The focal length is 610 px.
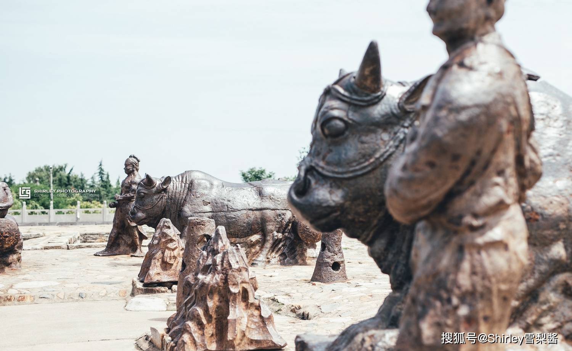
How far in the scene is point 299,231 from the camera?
10234mm

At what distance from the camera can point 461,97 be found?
5.06ft

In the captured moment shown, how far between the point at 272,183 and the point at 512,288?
9538 millimetres

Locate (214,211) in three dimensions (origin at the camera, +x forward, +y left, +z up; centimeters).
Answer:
(1027, 120, -61)

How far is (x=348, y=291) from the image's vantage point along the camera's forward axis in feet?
21.7

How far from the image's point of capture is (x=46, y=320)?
659cm

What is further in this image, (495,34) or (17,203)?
(17,203)

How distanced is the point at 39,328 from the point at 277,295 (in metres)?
2.52

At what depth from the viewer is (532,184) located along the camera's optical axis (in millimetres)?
1763

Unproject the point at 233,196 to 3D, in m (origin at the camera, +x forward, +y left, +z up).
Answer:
(10.42, 0.90, -0.35)

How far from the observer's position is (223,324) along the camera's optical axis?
413 cm

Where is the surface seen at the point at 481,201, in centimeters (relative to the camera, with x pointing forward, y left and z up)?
(157, -50, -7)

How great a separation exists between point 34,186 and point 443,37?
132 ft

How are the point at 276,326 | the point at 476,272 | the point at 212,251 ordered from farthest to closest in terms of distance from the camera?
the point at 276,326
the point at 212,251
the point at 476,272

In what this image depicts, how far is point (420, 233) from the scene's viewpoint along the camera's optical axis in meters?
1.72

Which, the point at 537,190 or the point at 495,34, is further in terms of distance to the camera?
the point at 537,190

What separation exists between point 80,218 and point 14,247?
1720cm

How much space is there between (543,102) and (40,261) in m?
10.8

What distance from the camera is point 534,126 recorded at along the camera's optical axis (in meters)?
2.08

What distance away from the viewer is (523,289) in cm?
210

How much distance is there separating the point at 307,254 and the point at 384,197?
8.41 metres

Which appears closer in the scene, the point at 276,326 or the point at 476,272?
the point at 476,272

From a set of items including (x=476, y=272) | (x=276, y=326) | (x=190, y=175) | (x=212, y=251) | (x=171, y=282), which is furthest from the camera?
(x=190, y=175)
